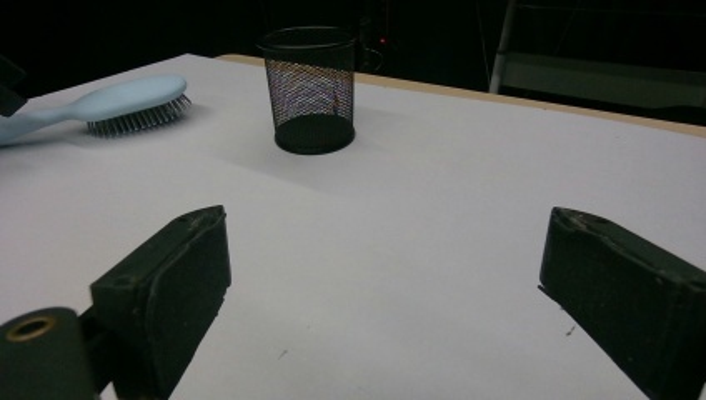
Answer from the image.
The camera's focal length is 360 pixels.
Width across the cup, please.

Approximately 7.6 centimetres.

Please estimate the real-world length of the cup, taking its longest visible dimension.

12.0 centimetres end to end.

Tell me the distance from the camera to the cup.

That's 28.9 centimetres.

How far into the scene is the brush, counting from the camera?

The brush sits about 38.6 centimetres away.

